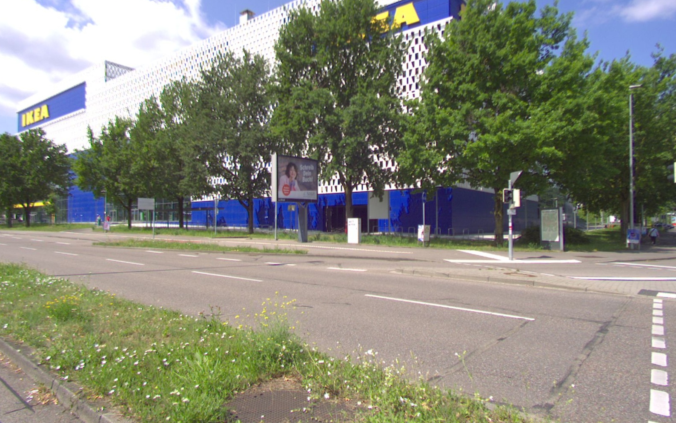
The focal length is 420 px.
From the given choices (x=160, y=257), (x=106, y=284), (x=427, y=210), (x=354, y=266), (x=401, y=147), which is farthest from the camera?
(x=427, y=210)

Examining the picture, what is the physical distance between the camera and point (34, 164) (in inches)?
2440

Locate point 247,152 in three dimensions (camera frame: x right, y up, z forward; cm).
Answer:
(-794, 500, 3678)

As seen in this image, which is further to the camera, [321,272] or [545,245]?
[545,245]

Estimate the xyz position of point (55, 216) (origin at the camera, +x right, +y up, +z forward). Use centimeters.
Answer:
(-4047, -67, 5942)

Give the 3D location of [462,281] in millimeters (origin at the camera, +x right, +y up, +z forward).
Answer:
(3038, -1666, 10523)

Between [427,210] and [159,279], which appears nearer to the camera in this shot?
[159,279]

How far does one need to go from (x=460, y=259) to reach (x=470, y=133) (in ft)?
27.2

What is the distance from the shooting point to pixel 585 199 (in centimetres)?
3956

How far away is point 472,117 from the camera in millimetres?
23538

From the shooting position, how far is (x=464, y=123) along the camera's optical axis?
79.4ft

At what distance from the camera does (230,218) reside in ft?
199

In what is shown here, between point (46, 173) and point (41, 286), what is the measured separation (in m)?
68.0

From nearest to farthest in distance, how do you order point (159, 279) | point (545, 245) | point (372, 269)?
point (159, 279) → point (372, 269) → point (545, 245)

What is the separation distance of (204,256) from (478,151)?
49.5 feet

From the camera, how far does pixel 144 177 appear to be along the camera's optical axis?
4423 centimetres

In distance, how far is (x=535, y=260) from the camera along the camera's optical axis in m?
19.6

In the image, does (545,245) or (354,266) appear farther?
(545,245)

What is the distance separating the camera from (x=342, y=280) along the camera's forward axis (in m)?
10.7

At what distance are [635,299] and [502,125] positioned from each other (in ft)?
53.1

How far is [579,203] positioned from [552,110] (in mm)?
23504

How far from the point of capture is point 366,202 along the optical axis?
1871 inches

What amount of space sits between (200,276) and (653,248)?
32577 millimetres
